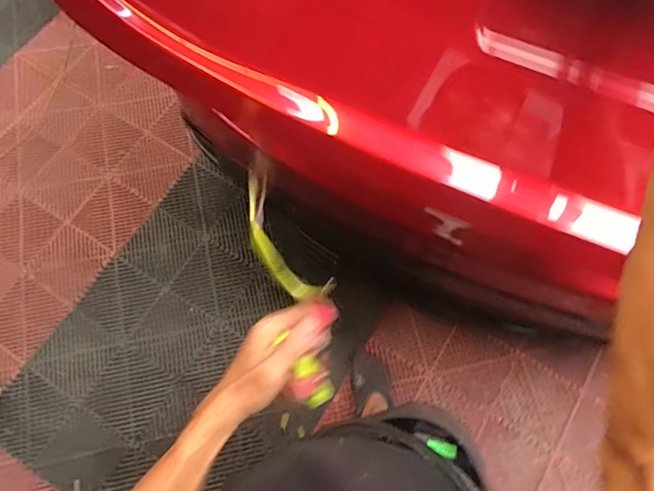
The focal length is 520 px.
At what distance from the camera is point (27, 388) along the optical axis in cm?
146.5

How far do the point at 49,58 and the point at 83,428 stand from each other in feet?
4.025

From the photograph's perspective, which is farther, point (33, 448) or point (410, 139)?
point (33, 448)

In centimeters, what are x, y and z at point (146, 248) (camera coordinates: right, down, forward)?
(-56.0, 0.9, 161.3)

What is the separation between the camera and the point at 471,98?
32.93 inches

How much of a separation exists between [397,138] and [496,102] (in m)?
0.314

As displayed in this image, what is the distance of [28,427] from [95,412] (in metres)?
0.184

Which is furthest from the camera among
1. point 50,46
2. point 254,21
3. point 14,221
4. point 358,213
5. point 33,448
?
point 50,46

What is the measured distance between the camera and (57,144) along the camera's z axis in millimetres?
1685

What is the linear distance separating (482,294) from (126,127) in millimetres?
1254

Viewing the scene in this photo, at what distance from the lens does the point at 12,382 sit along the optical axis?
147.0cm

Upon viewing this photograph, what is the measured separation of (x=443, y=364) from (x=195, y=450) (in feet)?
3.706

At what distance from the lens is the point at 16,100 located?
1.711m

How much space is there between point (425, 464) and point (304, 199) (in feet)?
2.694

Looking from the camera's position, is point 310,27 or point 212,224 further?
point 212,224

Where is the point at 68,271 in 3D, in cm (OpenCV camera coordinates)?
(-78.6, 8.0, 157.5)

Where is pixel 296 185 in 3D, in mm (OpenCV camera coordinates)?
(-70, -138, 1204)

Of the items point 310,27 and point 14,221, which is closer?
point 310,27

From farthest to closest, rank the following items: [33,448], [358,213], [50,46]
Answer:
[50,46] → [33,448] → [358,213]

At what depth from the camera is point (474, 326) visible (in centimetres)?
153.0

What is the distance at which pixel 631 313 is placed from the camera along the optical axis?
0.963 feet

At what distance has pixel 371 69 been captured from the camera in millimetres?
1022

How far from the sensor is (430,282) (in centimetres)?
151.8
